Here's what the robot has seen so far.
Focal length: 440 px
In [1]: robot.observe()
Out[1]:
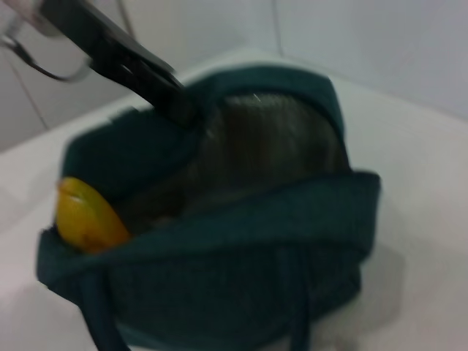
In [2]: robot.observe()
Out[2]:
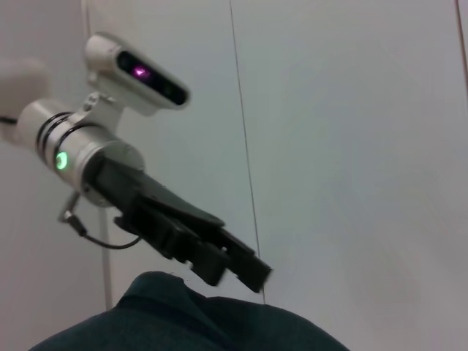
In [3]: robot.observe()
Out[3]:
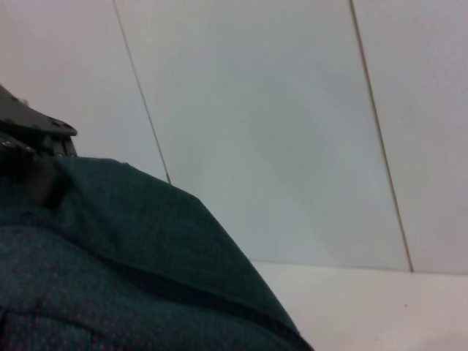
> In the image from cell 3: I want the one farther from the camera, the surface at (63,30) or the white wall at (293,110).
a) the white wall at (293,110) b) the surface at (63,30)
b
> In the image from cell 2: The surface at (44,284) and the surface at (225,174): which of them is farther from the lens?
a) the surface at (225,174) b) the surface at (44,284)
b
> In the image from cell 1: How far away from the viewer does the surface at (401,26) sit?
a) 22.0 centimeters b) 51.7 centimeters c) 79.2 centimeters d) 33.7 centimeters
b
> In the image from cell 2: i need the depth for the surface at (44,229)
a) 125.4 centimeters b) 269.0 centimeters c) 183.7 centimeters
a
